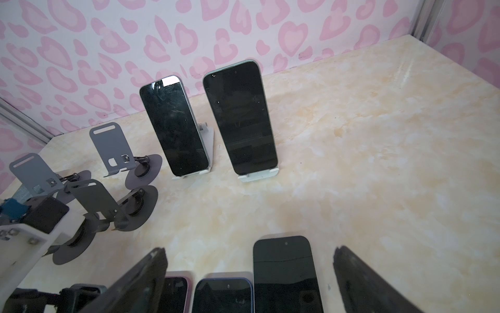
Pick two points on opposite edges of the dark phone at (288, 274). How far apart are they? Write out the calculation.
True span ≈ 6.9 cm
Endpoints: (253, 276), (316, 274)
Apparent span = √((316 - 253)² + (276 - 274)²) = 63 px
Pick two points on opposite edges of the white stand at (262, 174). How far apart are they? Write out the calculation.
True span ≈ 6.3 cm
Endpoints: (240, 180), (279, 170)
Apparent span = √((279 - 240)² + (180 - 170)²) = 40 px
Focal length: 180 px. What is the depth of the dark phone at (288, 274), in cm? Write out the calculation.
Distance = focal length × true span / apparent span = 180 × 6.9 / 63 = 19.7 cm
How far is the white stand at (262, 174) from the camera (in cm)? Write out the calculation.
Distance = focal length × true span / apparent span = 180 × 6.3 / 40 = 28.4 cm
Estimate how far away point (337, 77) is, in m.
0.39
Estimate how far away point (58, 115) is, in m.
0.60
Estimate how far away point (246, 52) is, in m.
0.47
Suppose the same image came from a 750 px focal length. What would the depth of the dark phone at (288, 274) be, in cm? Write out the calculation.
Distance = focal length × true span / apparent span = 750 × 6.9 / 63 = 82.1 cm
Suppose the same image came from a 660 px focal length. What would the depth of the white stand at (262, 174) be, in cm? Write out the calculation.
Distance = focal length × true span / apparent span = 660 × 6.3 / 40 = 104.0 cm
